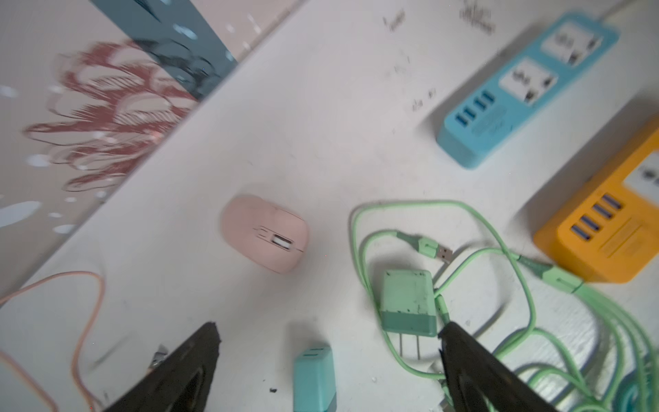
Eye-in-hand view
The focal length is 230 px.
If the end effector should aim straight at the teal charger seen at (313, 378), what in-plane move is needed?
1: 1 cm left / 11 cm down 2: 1 cm left / 11 cm up

1

Are the gripper and the pink mouse seen at (263, 233) aligned to within 3 cm?
1: No 2: Yes

1

Tell me how much farther the gripper must advance to line up with the pink mouse seen at (263, 233).
1: 13 cm 2: 7 cm

1

would 7 cm of forward travel leave the gripper short of the teal charger seen at (313, 378)
1: No 2: Yes

1

What's the lateral misalignment of the green charger seen at (408, 303) relative to the jaws?
1: 6 cm right 2: 6 cm left

1

In the direction the gripper is pointing, how far off is the green charger seen at (408, 303)?
1: 7 cm 2: 5 cm 3: 10 cm

1

